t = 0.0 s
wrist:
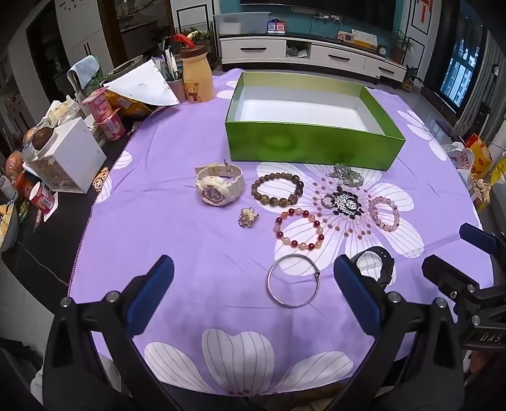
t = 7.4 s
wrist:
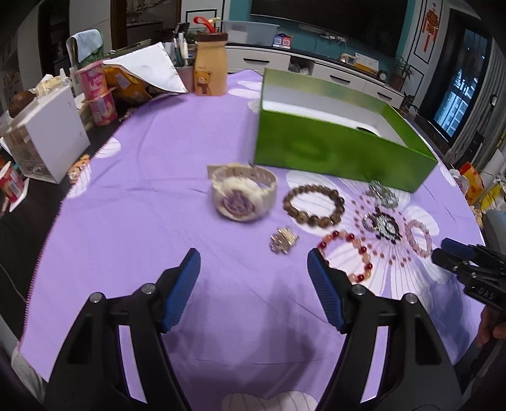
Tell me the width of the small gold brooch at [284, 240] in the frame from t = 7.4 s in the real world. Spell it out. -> Twenty-five millimetres
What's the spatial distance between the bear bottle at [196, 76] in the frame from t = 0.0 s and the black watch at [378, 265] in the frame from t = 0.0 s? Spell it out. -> Four hundred eighty-two millimetres
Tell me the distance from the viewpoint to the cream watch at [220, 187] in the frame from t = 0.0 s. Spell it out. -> Two hundred twenty-four millimetres
